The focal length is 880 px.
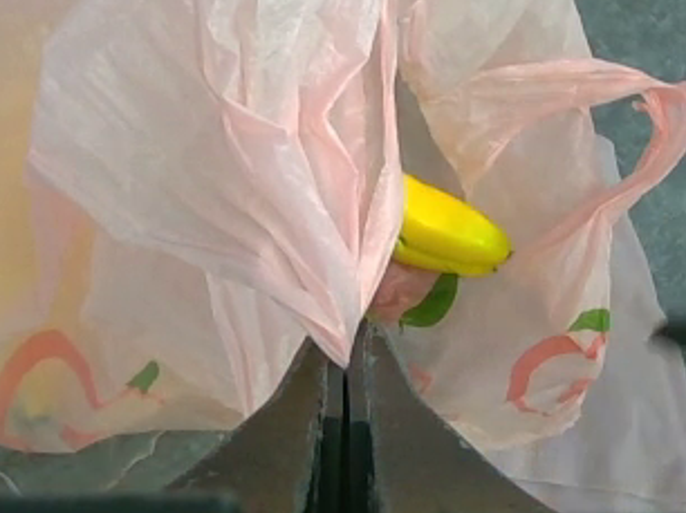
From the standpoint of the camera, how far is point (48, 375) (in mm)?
312

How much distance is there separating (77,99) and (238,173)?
2.8cm

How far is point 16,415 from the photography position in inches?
12.73

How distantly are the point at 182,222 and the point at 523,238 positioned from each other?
0.31m

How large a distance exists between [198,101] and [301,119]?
0.02m

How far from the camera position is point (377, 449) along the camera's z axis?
0.308ft

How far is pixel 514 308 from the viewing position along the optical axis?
423 millimetres

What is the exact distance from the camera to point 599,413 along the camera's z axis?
0.49 metres

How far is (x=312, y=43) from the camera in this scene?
0.468ft

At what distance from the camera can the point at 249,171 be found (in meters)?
0.13

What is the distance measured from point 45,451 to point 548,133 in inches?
10.23

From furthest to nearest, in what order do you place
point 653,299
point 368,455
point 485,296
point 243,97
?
point 653,299, point 485,296, point 243,97, point 368,455

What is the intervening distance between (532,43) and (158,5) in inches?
10.45

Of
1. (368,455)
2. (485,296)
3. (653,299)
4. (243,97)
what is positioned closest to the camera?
(368,455)

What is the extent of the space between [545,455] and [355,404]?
39.2cm

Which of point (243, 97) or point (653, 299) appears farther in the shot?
point (653, 299)

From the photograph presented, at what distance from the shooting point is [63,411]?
1.068ft

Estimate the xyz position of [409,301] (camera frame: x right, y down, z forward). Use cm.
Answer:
(3.5, 2.3, 46.1)

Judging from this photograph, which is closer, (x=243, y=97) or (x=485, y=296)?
(x=243, y=97)

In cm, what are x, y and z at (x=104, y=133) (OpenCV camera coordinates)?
(-3.7, -1.9, 13.7)

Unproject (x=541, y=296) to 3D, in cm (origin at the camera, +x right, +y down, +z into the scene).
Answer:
(9.4, 1.9, 41.4)

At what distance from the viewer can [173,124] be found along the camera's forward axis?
5.35 inches
